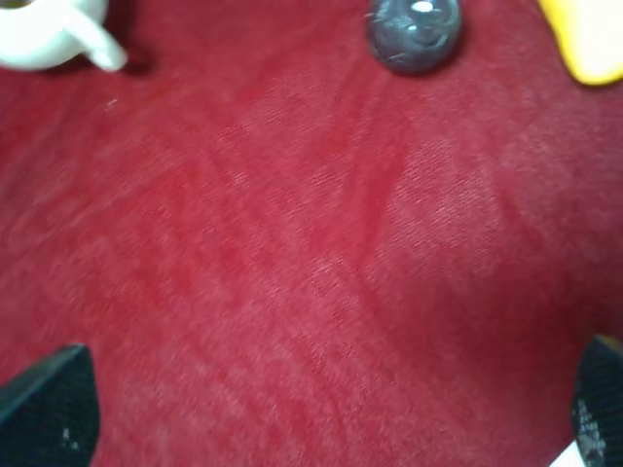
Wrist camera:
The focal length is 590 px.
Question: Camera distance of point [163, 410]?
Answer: 373 mm

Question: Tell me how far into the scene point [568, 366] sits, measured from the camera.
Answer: 400 mm

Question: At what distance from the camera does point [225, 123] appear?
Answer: 389 mm

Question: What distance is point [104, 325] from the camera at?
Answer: 373 mm

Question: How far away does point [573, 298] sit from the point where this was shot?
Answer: 403 mm

